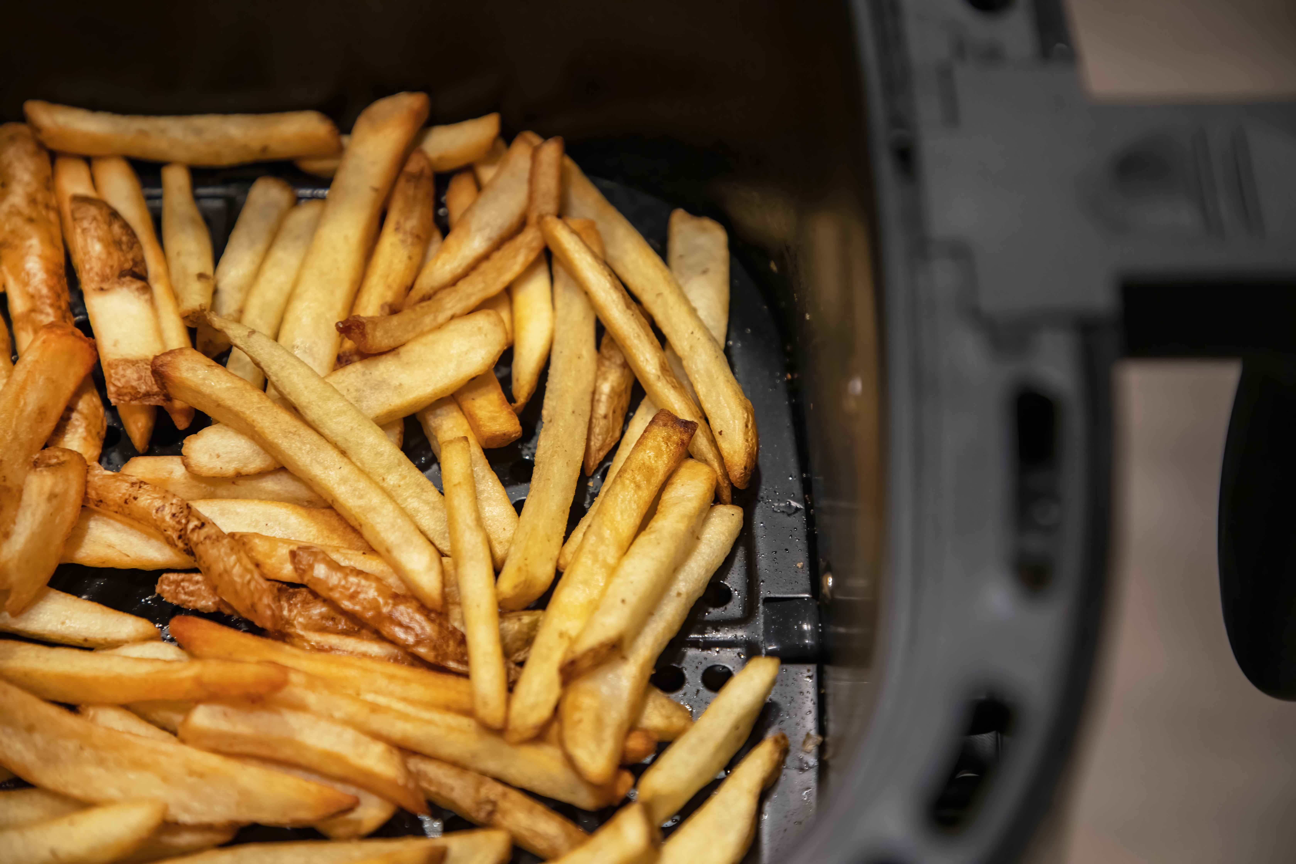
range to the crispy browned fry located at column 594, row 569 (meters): 0.25
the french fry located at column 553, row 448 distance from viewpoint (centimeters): 27
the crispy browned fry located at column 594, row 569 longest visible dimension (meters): 0.08
